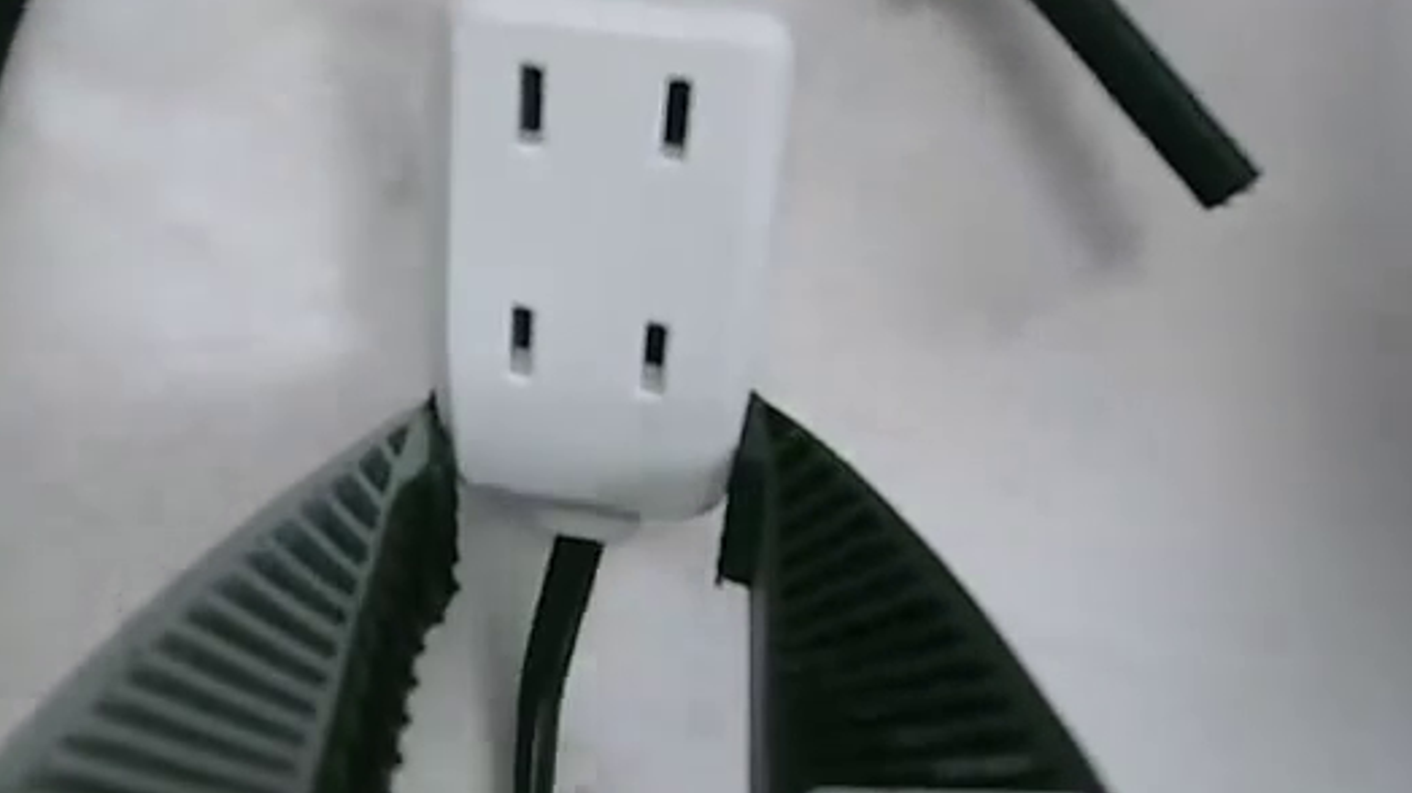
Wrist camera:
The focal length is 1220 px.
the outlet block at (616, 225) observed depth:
0.101 meters.
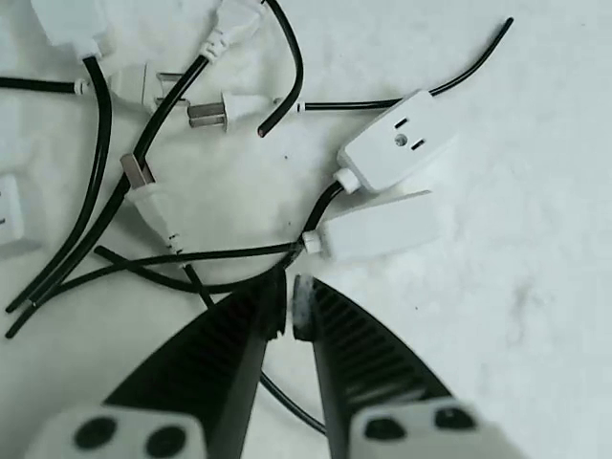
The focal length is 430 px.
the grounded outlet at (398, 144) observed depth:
0.196 meters.
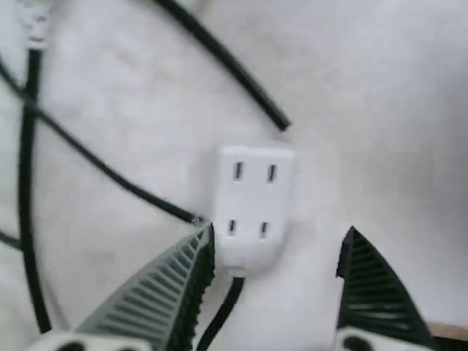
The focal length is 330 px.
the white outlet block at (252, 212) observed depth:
0.131 meters.
